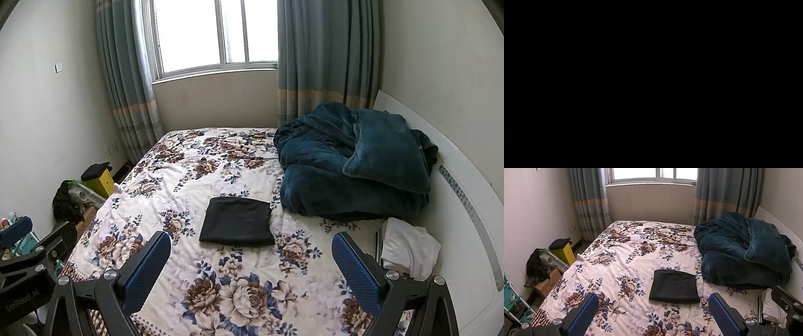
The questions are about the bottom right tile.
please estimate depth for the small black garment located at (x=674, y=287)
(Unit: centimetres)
84.8 cm

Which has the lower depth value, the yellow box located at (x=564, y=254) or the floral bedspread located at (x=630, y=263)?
The floral bedspread

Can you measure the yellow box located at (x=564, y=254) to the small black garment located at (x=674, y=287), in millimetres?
1544 mm

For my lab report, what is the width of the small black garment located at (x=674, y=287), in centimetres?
30.4 cm

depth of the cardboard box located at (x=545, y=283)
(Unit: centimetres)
115.1 cm

